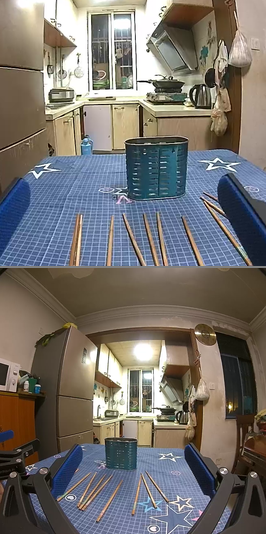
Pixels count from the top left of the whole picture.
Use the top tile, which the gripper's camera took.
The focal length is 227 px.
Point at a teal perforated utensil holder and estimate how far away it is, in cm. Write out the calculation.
Pixel: (155, 167)
Opposite edges: (125, 166), (187, 170)
Span in pixels = √((187 - 125)² + (170 - 166)²) = 62 px
Real span ≈ 15.0 cm
Distance = focal length × real span / span in pixels = 227 × 15.0 / 62 = 54.9 cm
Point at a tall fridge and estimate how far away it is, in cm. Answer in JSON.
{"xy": [13, 78], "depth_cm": 94.0}
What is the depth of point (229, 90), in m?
1.54
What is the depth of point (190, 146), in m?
1.79
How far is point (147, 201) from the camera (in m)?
0.51
